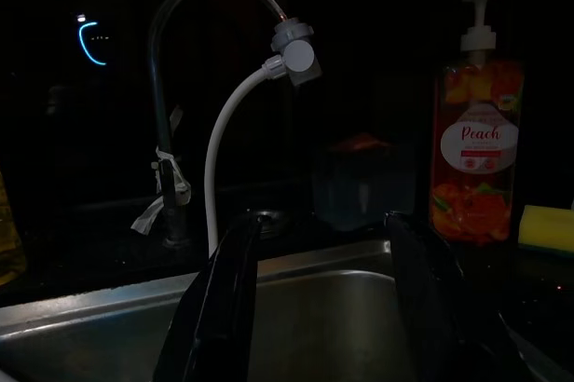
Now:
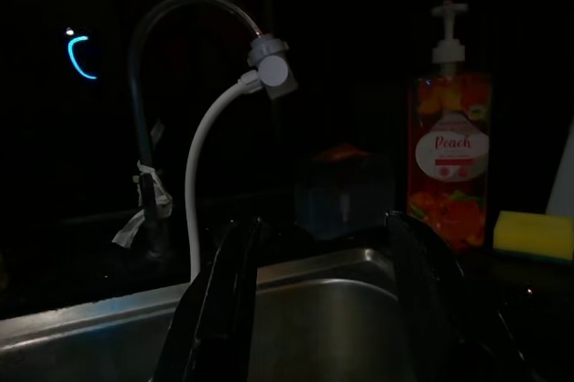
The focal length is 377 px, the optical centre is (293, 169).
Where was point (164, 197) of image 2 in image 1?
[182, 184]
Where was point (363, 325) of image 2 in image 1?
[382, 318]
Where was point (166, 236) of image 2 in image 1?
[184, 223]
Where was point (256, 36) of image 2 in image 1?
[281, 20]
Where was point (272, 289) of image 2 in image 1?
[290, 279]
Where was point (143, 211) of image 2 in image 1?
[161, 197]
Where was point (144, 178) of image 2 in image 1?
[163, 164]
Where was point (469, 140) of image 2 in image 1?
[497, 131]
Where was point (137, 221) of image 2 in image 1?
[156, 208]
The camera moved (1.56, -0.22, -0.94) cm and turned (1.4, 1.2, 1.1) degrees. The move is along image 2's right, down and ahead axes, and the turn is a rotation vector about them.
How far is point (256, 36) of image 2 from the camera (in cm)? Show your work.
In image 1: (281, 20)
Lens distortion: small
With the camera's turn undone = (281, 20) rotated by (-1.4, -1.2, -1.1) degrees = (270, 31)
Disparity in x = 270 - 256 = 14 px
Pixels from centre = 270 - 293 = -23 px
Depth = (focal length * move right - pixels from centre * move ahead) / disparity = (377 * 1.56 - (-23) * (-0.94)) / 14 = (588.12 - 21.62) / 14 = 566.5 / 14 = 40.5 cm
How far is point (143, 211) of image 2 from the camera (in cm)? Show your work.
In image 1: (161, 197)
Lens distortion: small
With the camera's turn undone = (161, 197) rotated by (-1.4, -1.2, -1.1) degrees = (152, 209)
Disparity in x = 152 - 143 = 9 px, too small to triangulate
Estimated depth ≈ 43.8 cm
